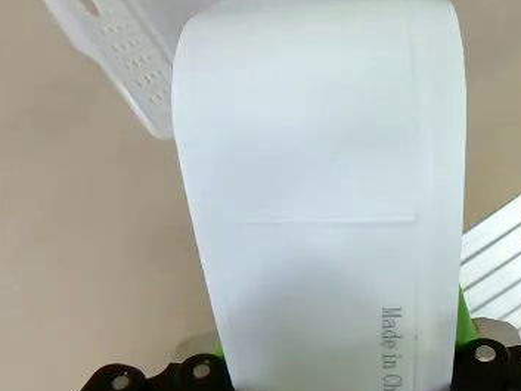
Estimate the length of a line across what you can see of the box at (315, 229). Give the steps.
Actual span ~ 4.6 cm
Endpoints: (194, 229), (462, 229)
Span in the image = 462 - 194 = 268 px
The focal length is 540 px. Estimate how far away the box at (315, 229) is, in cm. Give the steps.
Distance from the camera = focal length * actual span / span in the image = 540 * 4.6 / 268 = 9.3 cm
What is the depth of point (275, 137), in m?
0.085
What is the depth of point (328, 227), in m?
0.089
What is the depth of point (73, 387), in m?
0.423
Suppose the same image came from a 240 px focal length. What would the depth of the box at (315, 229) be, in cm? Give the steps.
Distance from the camera = focal length * actual span / span in the image = 240 * 4.6 / 268 = 4.1 cm
